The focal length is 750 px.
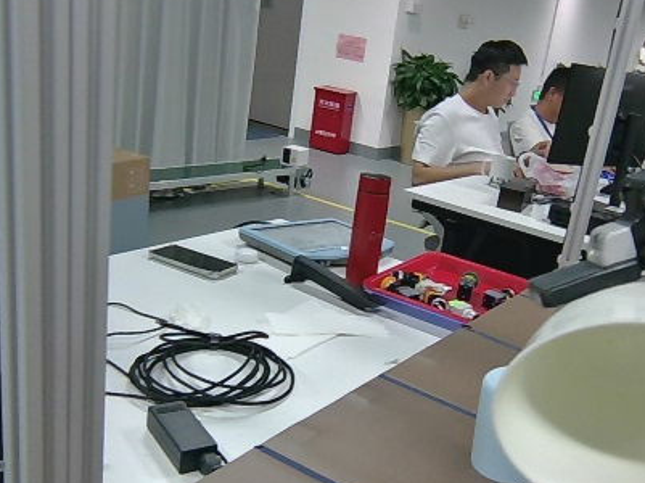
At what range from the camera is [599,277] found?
0.293 metres

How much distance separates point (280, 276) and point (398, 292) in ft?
0.778

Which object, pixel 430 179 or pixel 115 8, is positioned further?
pixel 430 179

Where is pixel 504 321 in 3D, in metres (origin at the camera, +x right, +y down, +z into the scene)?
(0.295, 0.129, 1.191)

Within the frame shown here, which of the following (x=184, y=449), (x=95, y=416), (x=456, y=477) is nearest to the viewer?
(x=95, y=416)

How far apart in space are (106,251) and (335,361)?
0.684 m

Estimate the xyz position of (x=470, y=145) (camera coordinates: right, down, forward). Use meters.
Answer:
(0.565, -0.366, 2.837)

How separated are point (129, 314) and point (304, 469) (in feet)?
1.844

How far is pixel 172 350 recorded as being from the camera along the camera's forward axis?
108.2 centimetres

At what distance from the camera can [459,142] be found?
2840mm

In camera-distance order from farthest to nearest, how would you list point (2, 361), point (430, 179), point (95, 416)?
point (430, 179), point (95, 416), point (2, 361)

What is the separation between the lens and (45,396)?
19.36 inches

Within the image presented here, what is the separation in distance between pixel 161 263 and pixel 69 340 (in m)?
0.960

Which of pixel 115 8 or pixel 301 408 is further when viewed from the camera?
pixel 301 408

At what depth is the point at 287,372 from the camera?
1.077m

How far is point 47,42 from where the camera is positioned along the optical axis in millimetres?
425

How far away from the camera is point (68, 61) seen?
1.439 ft

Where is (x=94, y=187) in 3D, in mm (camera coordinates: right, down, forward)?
(-141, -33, 477)

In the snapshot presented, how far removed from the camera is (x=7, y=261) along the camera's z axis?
18.17 inches

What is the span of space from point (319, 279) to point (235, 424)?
1.675ft

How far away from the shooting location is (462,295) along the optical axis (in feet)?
4.703

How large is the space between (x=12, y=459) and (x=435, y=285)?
1.006 meters

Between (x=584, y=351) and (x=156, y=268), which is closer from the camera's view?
(x=584, y=351)
